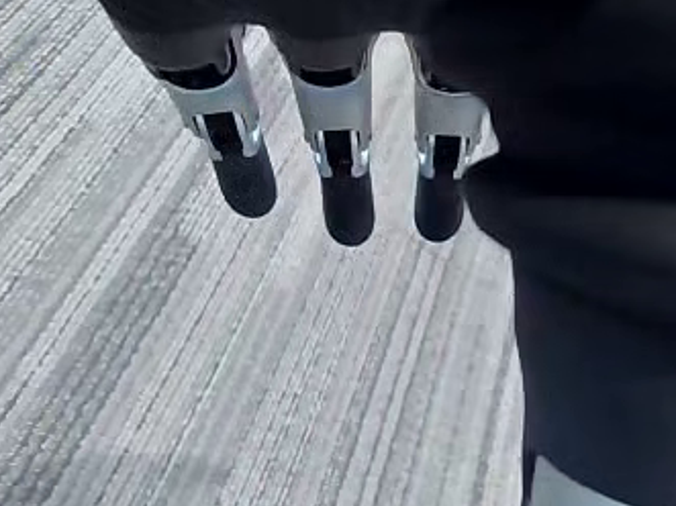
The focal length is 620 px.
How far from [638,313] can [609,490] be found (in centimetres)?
1.9

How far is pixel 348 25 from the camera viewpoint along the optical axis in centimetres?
8.7

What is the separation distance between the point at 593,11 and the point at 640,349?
0.028m

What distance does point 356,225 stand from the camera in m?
0.248

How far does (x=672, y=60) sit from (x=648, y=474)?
0.036 metres

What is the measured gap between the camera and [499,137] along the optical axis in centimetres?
6.2

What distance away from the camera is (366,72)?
0.479 feet

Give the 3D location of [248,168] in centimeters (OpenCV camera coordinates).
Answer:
(-2.3, -2.3, 18.3)

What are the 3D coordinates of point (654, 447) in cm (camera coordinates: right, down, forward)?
(2.8, 1.8, 5.0)

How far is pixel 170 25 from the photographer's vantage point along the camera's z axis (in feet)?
0.324

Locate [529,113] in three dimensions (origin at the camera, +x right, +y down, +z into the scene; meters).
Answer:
(0.017, -0.013, 0.055)

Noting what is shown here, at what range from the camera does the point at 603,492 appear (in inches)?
2.13

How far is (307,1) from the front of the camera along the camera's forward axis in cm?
8.4

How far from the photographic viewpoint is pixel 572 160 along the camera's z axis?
2.05 inches

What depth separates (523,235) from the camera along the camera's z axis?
56mm
